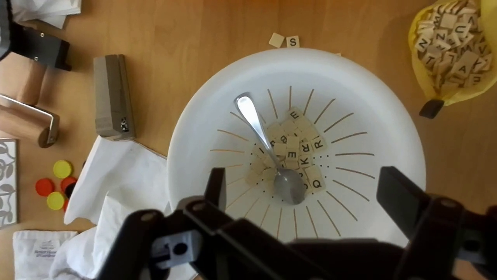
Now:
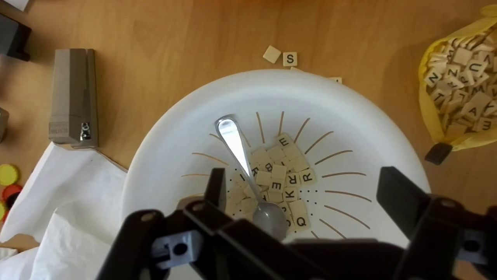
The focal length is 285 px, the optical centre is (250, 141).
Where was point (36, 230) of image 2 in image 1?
[92, 214]
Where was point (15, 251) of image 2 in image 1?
[76, 232]
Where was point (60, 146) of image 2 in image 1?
[106, 138]
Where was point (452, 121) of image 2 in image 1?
[445, 80]
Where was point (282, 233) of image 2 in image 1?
[300, 195]
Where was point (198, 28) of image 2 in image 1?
[210, 25]
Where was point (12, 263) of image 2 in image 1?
[76, 241]
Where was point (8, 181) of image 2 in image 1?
[64, 174]
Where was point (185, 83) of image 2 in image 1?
[203, 74]
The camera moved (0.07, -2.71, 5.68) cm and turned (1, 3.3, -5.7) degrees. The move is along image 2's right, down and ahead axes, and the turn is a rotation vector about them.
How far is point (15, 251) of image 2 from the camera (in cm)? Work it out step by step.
Match in image 1: (76, 232)
Lens distortion: small
Corrected for the turn = (76, 232) rotated by (-1, -3.3, 5.7) degrees = (43, 222)
Shift in y = 222 − 251 = -29 px
Pixels from centre = 222 − 141 = 81 px
Depth = (focal length × move down − pixels from centre × move ahead) ÷ shift = (285 × (-2.71) − 81 × 5.68) ÷ (-29) = (-772.35 − 460.08) ÷ (-29) = -1232.43 ÷ (-29) = 42.5 cm
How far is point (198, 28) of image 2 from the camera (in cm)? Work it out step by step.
Match in image 1: (210, 25)
Lens distortion: small
Corrected for the turn = (210, 25) rotated by (-1, -3.3, 5.7) degrees = (205, 26)
Shift in x = 205 − 198 = 7 px, too small to triangulate
Estimated depth ≈ 40.2 cm
